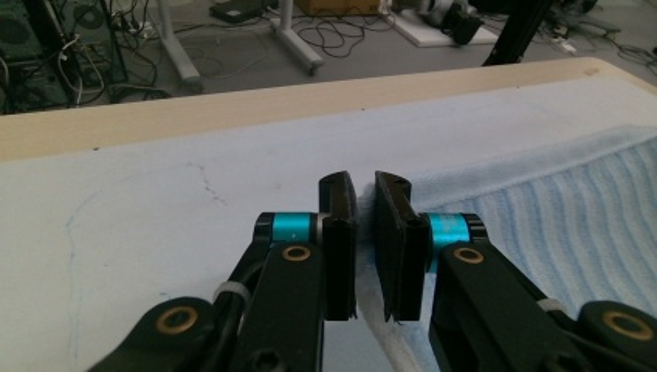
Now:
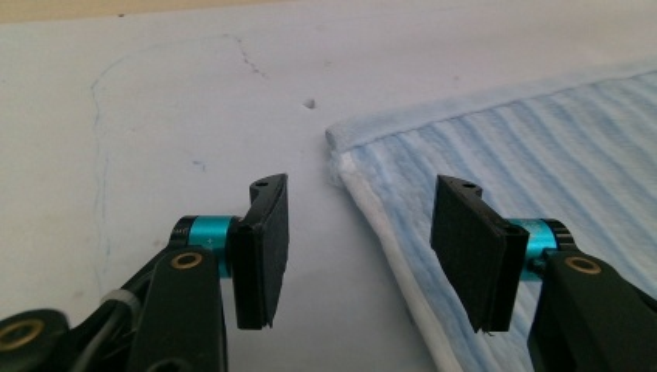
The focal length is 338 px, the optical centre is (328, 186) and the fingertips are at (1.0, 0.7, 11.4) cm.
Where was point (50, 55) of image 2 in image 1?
[28, 193]
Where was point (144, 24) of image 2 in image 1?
[117, 156]
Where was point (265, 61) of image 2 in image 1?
[225, 187]
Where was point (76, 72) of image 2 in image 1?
[53, 209]
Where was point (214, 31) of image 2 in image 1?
[180, 160]
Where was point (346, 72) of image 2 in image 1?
[294, 194]
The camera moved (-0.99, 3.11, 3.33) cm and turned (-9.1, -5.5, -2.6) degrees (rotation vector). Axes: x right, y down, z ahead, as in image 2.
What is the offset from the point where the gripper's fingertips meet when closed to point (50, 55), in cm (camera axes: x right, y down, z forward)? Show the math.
Match in image 1: (28, 193)
Lens distortion: small
With the camera's turn undone = (28, 193) rotated by (9.1, 5.5, 2.6) degrees = (80, 128)
Disparity in y = 128 - 55 = 73 px
Pixels from centre = 128 - 186 = -58 px
Depth = (focal length * move down - pixels from centre * move ahead) / disparity = (338 * 3.11 - (-58) * 3.33) / 73 = (1051.18 - (-193.14)) / 73 = 1244.32 / 73 = 17.0 cm
Right of the camera ≈ -14.2 cm
Down from the camera ≈ -6.7 cm
From the fingertips = (right, down, depth) - fingertips = (-14.2, -6.7, 17.0) - (1.0, 0.7, 11.4) = (-15.2, -7.4, 5.6) cm
Between the fingers? no
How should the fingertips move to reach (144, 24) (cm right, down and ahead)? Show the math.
Match in image 1: (117, 156)
Lens distortion: small
With the camera's turn undone = (117, 156) rotated by (9.1, 5.5, 2.6) degrees = (157, 95)
Disparity in y = 95 - 24 = 71 px
Pixels from centre = 95 - 186 = -91 px
Depth = (focal length * move down - pixels from centre * move ahead) / disparity = (338 * 3.11 - (-91) * 3.33) / 71 = (1051.18 - (-303.03)) / 71 = 1354.21 / 71 = 19.1 cm
Right of the camera ≈ -10.6 cm
Down from the camera ≈ -9.2 cm
From the fingertips = (right, down, depth) - fingertips = (-10.6, -9.2, 19.1) - (1.0, 0.7, 11.4) = (-11.6, -9.9, 7.7) cm
Between the fingers? no
